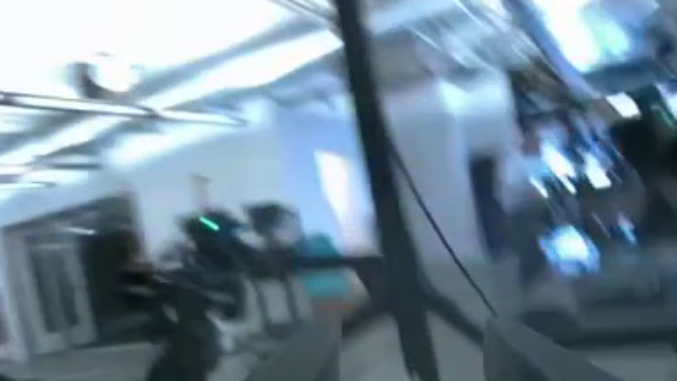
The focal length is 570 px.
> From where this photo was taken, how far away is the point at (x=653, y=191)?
0.53 m
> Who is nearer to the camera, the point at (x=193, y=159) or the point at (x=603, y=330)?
the point at (x=603, y=330)
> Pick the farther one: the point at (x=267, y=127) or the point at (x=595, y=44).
the point at (x=267, y=127)
